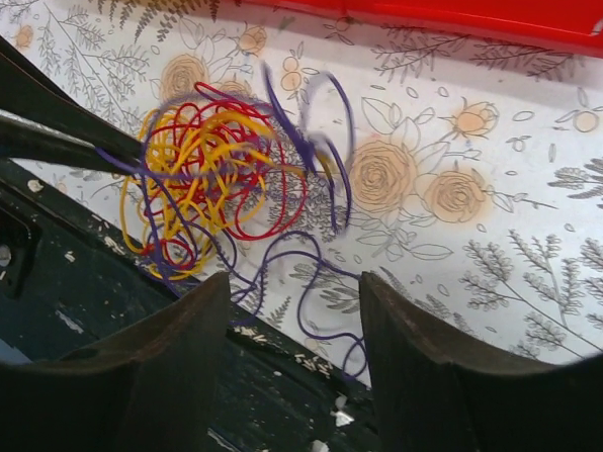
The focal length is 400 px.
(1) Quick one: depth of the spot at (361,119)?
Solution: ~221mm
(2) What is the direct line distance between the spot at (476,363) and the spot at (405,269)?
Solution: ~147mm
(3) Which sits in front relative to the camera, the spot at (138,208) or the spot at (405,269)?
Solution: the spot at (405,269)
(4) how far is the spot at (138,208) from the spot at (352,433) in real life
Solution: ~206mm
